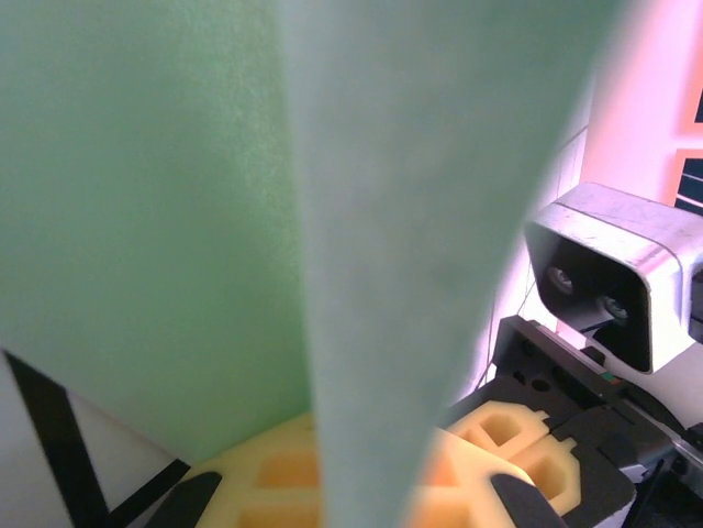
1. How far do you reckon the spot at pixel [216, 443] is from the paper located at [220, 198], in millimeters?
Approximately 41 mm.
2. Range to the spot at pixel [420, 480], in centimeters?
Approximately 7.0 cm.
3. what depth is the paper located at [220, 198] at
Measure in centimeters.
Approximately 6.4 cm.
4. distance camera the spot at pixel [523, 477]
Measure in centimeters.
Approximately 6.2 cm.
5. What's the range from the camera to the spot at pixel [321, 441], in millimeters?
Approximately 73 mm.
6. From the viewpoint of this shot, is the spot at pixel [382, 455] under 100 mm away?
Yes.
